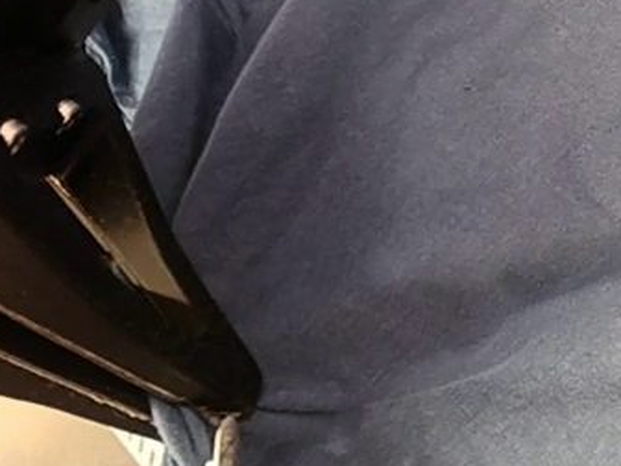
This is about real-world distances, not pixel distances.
direct distance pixel (43, 300)–pixel (239, 385)	41mm
camera depth of pixel (43, 300)	86mm
pixel (113, 195) camera depth	119mm
camera-nearest of pixel (608, 261) and pixel (239, 385)	pixel (239, 385)
pixel (538, 422) range from camera	158mm
pixel (172, 276) depth (from camera)	116mm
pixel (8, 232) depth estimate	79mm
